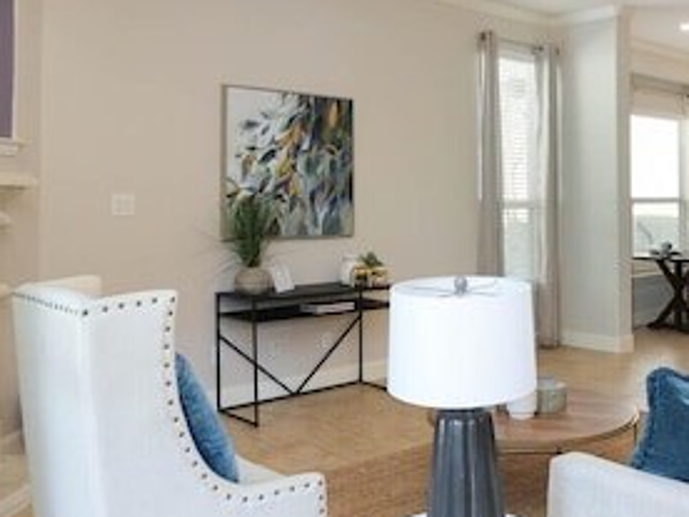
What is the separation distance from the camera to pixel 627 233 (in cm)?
651

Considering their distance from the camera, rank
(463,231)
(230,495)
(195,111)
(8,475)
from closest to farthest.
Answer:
(230,495) → (8,475) → (195,111) → (463,231)

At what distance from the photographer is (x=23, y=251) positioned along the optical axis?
4.43m

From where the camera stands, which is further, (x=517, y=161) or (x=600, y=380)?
(x=517, y=161)

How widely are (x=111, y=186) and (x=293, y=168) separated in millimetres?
1125

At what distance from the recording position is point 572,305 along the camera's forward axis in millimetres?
6837

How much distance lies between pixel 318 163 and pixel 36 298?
3306 millimetres

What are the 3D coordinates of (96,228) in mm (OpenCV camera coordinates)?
(-1279, -174, 4733)

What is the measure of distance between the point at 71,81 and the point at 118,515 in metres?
3.05

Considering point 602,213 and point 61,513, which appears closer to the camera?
point 61,513

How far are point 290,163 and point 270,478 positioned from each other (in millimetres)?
3115

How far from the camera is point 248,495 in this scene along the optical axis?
7.51 ft

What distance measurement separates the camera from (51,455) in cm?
236

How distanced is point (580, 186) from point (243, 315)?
3184mm

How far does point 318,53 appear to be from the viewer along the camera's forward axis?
18.0 ft

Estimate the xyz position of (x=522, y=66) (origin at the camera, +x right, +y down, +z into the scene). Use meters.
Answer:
(1.50, -1.62, 6.62)

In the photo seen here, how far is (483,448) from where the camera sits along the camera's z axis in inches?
73.4

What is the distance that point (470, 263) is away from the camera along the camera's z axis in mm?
6325

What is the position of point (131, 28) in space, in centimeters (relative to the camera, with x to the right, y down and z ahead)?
(-114, -128, 479)

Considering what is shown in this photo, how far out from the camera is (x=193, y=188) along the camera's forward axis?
506 cm

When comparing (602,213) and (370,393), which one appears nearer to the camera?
(370,393)

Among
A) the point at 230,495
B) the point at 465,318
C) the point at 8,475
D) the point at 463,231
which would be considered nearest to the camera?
the point at 465,318

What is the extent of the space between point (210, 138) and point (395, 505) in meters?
2.55
